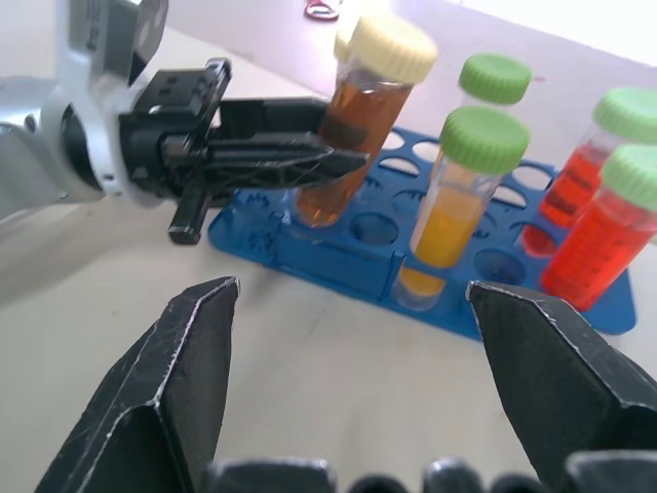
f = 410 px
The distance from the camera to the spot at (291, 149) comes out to 18.2 centimeters.
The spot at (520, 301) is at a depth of 8.0 centimeters.
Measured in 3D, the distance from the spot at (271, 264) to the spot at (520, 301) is 18.7 centimeters.
